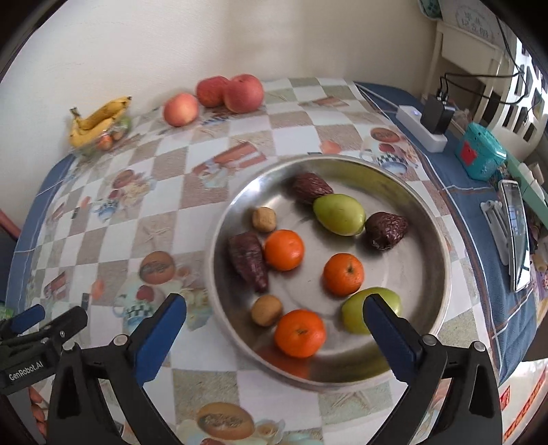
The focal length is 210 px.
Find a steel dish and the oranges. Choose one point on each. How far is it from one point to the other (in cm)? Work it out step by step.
Steel dish: pixel (441, 274), depth ≈ 15.2 cm
Oranges: pixel (284, 249), depth ≈ 18.0 cm
Offset across the image ≈ 15.6 cm
Depth offset = 18.0 − 15.2 = 2.8 cm
Straight-line distance = √(offset across the image² + depth offset²) = √(15.6² + 2.8²) = 15.8 cm
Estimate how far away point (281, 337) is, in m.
0.146
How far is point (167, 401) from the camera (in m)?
0.138
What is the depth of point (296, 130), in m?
0.293
